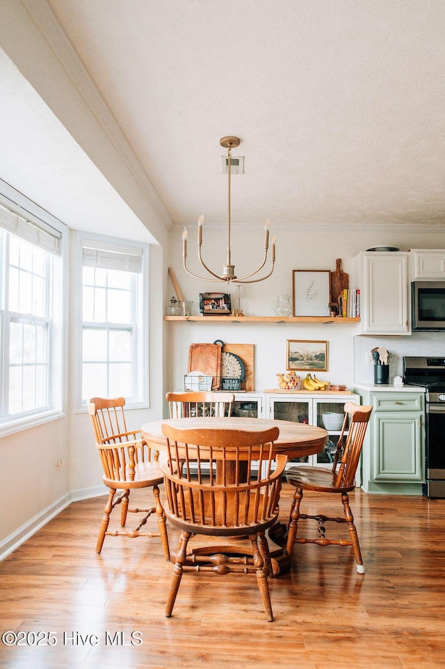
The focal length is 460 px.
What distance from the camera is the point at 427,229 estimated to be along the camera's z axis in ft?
16.1

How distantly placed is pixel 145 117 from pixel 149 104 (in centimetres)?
15

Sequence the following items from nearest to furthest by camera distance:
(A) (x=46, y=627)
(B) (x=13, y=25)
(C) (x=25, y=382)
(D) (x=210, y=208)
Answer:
1. (B) (x=13, y=25)
2. (A) (x=46, y=627)
3. (C) (x=25, y=382)
4. (D) (x=210, y=208)

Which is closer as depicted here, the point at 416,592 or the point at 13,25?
the point at 13,25

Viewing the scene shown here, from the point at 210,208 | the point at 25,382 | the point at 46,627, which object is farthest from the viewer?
the point at 210,208

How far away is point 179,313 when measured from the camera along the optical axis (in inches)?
189

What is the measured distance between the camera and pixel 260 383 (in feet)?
16.1

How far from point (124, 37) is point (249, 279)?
3.18 meters

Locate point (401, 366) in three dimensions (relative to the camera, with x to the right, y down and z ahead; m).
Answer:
(1.90, 0.34, 4.84)

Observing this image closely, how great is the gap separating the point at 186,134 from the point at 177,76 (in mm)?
612

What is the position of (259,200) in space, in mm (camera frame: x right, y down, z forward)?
(335, -1230, 4188)

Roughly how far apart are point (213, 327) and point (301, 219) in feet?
4.83

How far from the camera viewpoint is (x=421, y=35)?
1.96 metres

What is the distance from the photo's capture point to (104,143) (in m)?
2.74

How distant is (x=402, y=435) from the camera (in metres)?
4.12

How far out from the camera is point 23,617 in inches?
82.4

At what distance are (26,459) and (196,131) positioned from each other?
95.2 inches

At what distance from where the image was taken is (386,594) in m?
2.35

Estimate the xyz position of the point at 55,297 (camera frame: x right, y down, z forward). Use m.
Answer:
(-1.35, -0.30, 3.71)

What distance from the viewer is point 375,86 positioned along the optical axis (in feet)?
7.64

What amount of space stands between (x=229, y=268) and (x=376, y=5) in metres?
1.43

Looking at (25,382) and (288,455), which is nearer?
(288,455)

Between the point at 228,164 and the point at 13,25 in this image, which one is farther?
the point at 228,164
